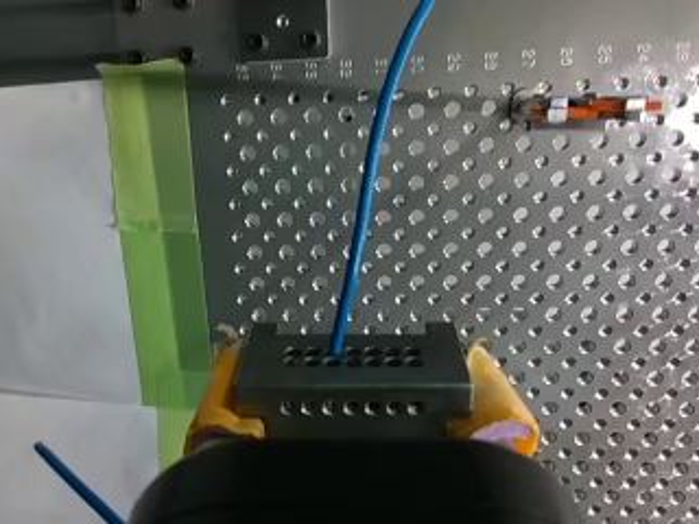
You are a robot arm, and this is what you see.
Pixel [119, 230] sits 41.0 centimetres from the camera.
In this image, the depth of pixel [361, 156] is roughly 38.5 centimetres.
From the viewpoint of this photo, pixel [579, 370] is 40.0 centimetres away.
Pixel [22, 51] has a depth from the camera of 39.8 centimetres.
